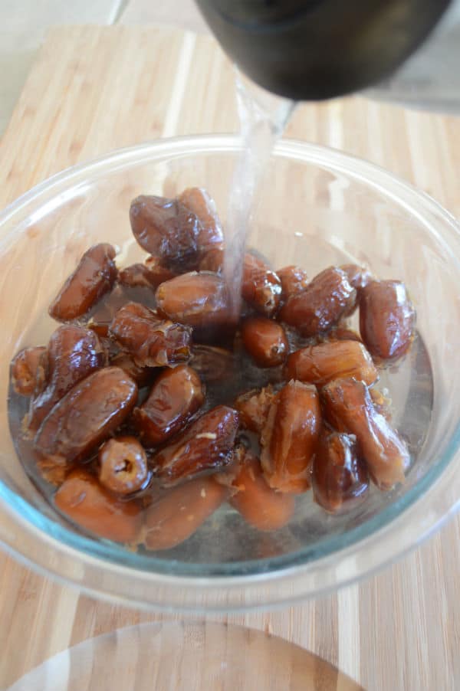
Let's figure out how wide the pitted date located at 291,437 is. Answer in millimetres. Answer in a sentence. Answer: My estimate is 20 mm.
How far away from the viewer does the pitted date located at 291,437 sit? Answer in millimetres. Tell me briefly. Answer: 303 mm, roughly.
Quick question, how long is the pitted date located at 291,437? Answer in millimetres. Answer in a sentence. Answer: It's 39 mm long.
